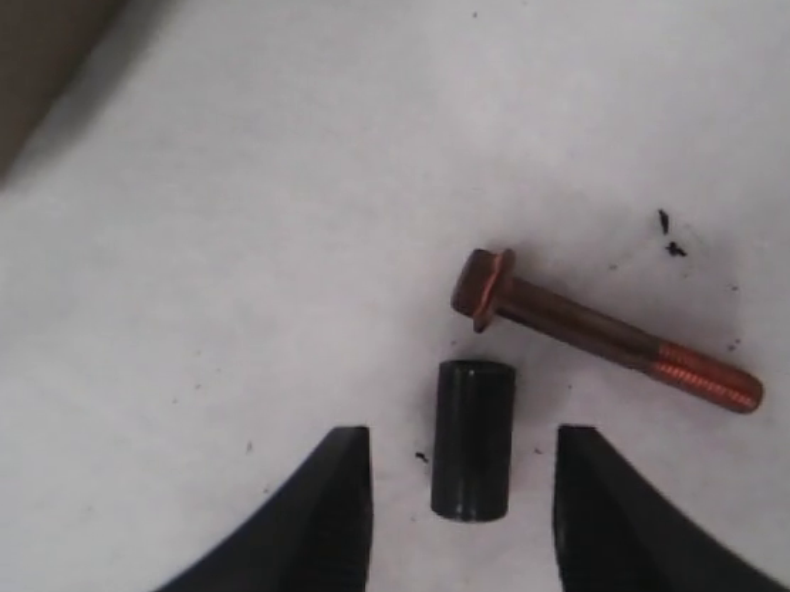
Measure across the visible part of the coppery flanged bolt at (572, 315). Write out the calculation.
Actual size ≈ 6.3 cm
Opposite edges: (459, 280), (719, 361)
Apparent size = sqrt((719 - 459)^2 + (361 - 280)^2) = 272 px
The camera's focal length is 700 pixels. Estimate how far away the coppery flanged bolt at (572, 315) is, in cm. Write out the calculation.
Depth = focal length * actual size / apparent size = 700 * 6.3 / 272 = 16.2 cm
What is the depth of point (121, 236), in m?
0.170
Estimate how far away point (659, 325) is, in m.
0.170
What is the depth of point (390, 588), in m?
0.172
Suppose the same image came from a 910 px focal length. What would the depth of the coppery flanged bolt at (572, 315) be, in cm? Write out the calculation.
Depth = focal length * actual size / apparent size = 910 * 6.3 / 272 = 21.1 cm
